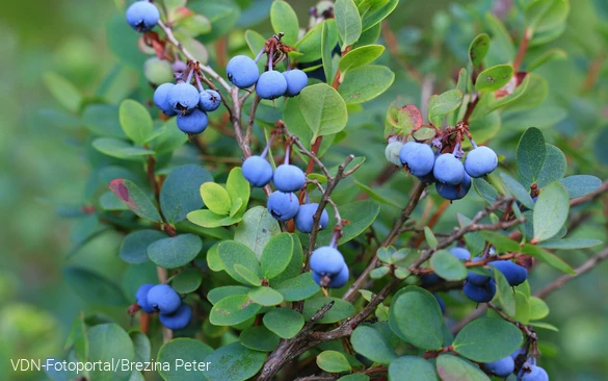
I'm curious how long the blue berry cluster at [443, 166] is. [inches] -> Around 1.0 inches.
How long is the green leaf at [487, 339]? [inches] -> Around 0.7 inches.
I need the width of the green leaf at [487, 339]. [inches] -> Around 0.4 inches.
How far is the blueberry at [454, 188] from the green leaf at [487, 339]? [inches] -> Around 1.5 inches.
